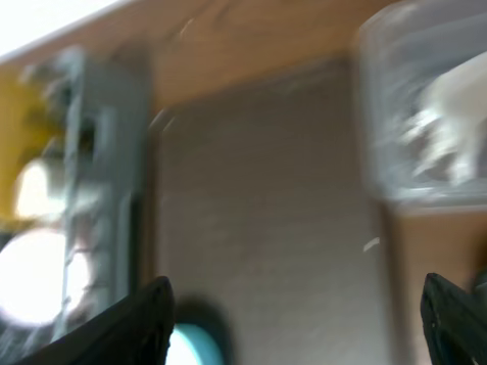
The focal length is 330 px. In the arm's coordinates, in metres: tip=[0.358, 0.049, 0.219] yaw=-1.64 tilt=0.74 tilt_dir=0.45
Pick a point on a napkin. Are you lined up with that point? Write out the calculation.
Napkin: at (467, 107)
Going straight down, the gripper lands at: (396, 265)
Gap right in the picture ≈ 0.066 m
Gap up in the picture ≈ 0.128 m
Picture right, in the arm's axes = (cos(yaw), sin(yaw)) = (cos(-1.64), sin(-1.64)) = (-0.069, -0.998)
Picture up, in the arm's axes = (-sin(yaw), cos(yaw)) = (0.998, -0.069)
Move = gap right × picture right + gap up × picture up = 0.066 × (-0.069, -0.998) + 0.128 × (0.998, -0.069) = (0.123, -0.075) m
Goal = tip + move = (0.358, 0.049) + (0.123, -0.075) = (0.481, -0.026) m
Length of the move = √(0.123² + (-0.075)²) = 0.144 m
Lined up (within 0.02 m)? 0.144 ≥ 0.02, so no
